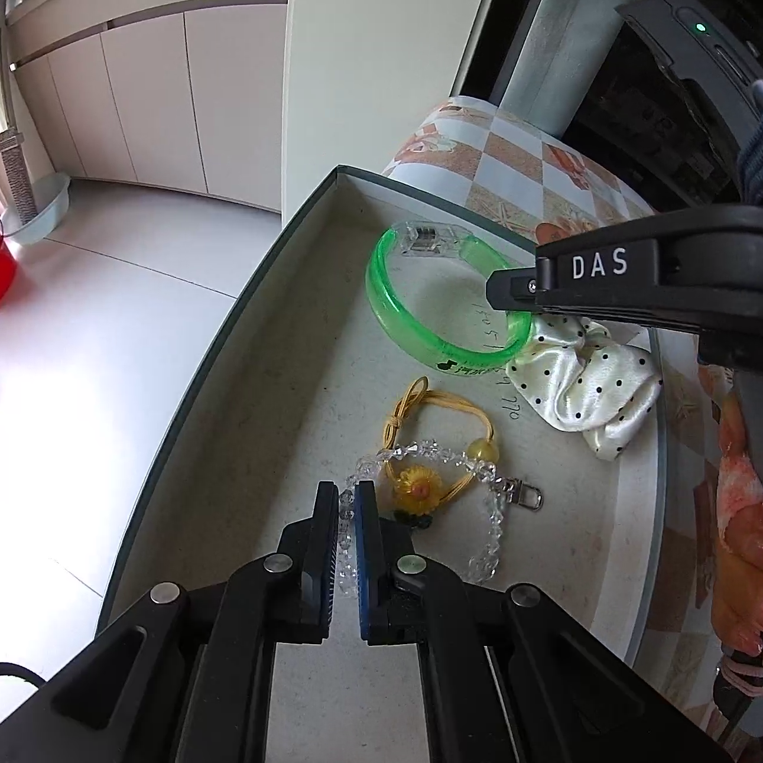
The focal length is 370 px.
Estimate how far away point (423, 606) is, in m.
0.066
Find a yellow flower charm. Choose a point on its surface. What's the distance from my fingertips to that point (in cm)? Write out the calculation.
Where the fingertips would meet: at (347, 493), depth ~ 13.1 cm
Yellow flower charm: at (418, 489), depth ~ 13.1 cm
Ahead = object depth - fingertip depth = 13.1 - 13.1 = 0.0 cm
Right of the fingertips ~ 2.6 cm
Down from the fingertips ~ -0.1 cm
Total distance = sqrt(ahead**2 + right**2 + down**2) = sqrt(0.0**2 + 2.6**2 + (-0.1)**2) = 2.6 cm
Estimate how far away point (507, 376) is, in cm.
16.6
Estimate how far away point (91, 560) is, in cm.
57.1
